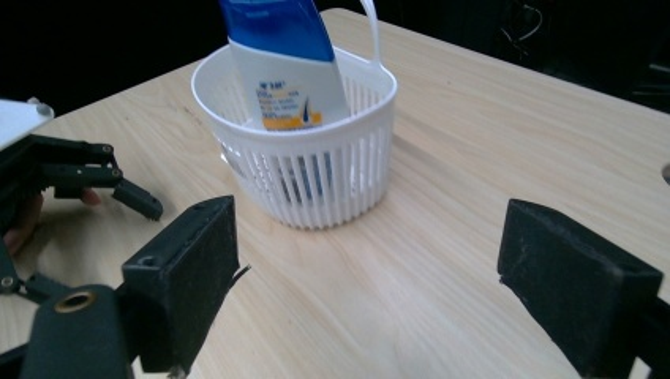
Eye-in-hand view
Question: how far is pixel column 468, row 242 from pixel column 157, row 213 in real life
Give it in m. Digits only.
Answer: 0.248

Question: How far back is pixel column 640, row 78 relative to pixel column 427, row 240, as seen by the camera, in m? Digits only.
Answer: 0.806

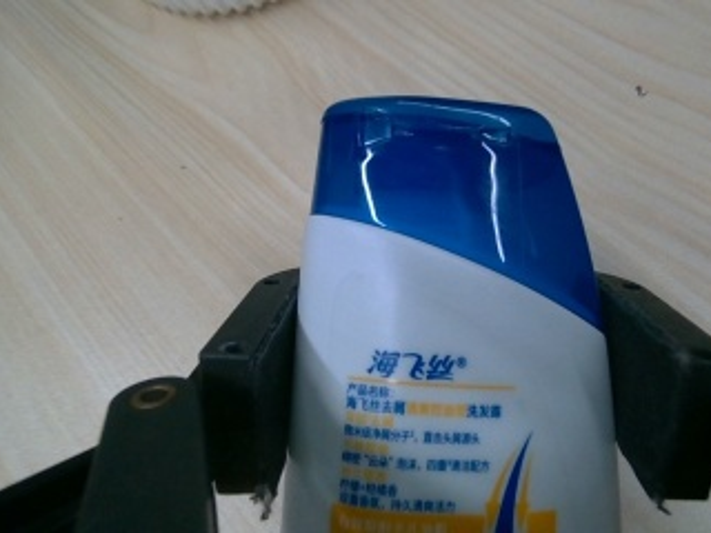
Question: how far is pixel column 254, row 249 from pixel column 236, row 387 in real life
Give it in m. Digits only.
Answer: 0.104

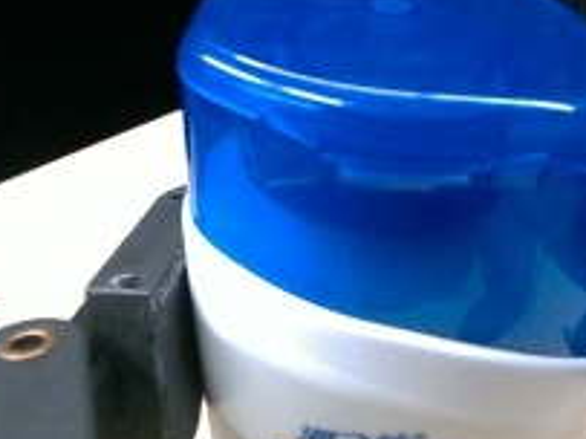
Question: how far is pixel column 318, row 244 from pixel column 24, row 301 in real life
Give it in m. Digits only.
Answer: 0.411

